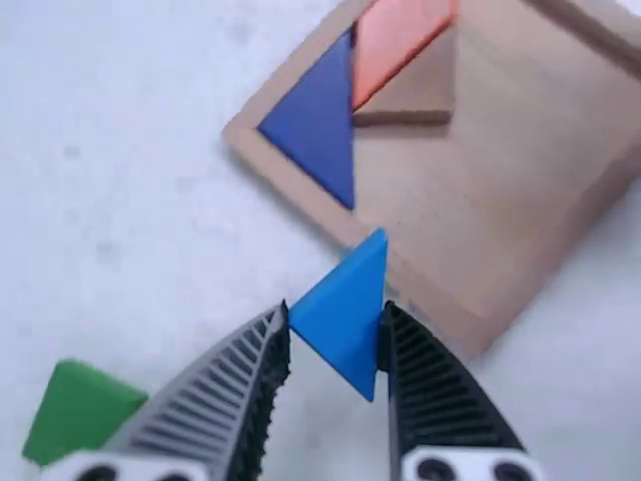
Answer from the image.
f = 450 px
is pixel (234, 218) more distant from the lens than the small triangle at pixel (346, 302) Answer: Yes.
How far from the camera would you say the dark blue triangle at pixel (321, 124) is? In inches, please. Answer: Its depth is about 6.4 in.
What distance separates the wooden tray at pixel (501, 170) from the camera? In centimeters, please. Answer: Depth: 15.5 cm.
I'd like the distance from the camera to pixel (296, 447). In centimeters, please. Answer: It's 15.7 cm away.
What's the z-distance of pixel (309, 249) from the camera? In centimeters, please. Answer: About 16.3 cm.
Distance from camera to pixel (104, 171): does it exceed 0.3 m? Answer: No.
